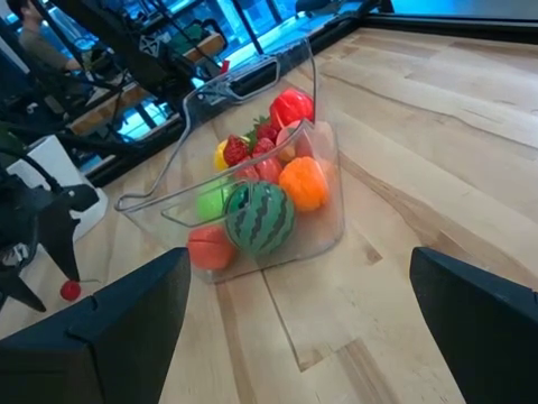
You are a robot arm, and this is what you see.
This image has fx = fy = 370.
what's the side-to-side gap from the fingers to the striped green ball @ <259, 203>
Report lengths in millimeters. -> left: 25 mm
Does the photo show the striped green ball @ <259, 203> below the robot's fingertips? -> no
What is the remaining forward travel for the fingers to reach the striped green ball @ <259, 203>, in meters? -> about 0.172 m
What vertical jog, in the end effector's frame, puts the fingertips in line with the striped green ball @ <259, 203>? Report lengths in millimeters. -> down: 46 mm
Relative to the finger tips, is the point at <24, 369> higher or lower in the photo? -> lower
